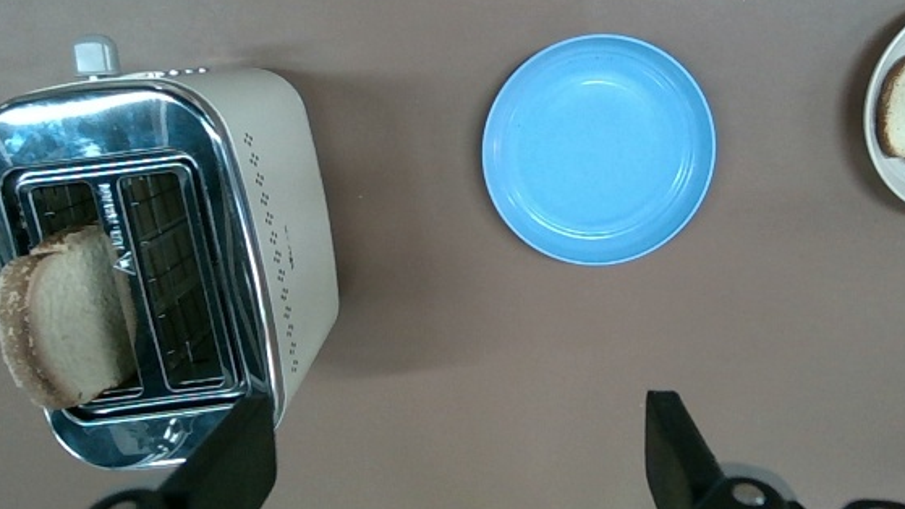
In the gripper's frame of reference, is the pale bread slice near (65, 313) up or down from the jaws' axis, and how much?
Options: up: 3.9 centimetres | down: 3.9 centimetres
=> down: 3.9 centimetres
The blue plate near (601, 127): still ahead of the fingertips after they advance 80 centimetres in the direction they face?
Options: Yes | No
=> No
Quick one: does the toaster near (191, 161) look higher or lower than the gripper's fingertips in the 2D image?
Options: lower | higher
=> higher
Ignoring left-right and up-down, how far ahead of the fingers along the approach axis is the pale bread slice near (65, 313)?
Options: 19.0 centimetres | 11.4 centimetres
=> 19.0 centimetres
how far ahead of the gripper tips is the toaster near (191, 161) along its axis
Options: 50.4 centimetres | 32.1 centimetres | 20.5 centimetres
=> 20.5 centimetres
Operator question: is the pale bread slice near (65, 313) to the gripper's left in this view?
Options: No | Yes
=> Yes
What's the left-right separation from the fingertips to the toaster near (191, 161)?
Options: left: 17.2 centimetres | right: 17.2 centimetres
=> left: 17.2 centimetres
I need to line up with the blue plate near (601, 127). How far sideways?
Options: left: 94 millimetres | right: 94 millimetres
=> right: 94 millimetres
